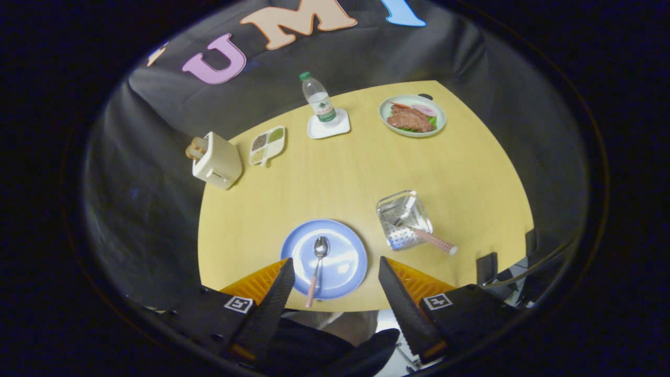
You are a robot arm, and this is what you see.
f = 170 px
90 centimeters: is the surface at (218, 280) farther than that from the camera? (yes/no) no
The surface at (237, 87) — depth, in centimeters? approximately 48.8 centimeters
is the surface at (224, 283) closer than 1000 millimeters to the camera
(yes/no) yes
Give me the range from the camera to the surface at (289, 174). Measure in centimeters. approximately 49.5 centimeters
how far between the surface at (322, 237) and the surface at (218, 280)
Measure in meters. approximately 0.454 meters
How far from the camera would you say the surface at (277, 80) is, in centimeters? approximately 51.3 centimeters
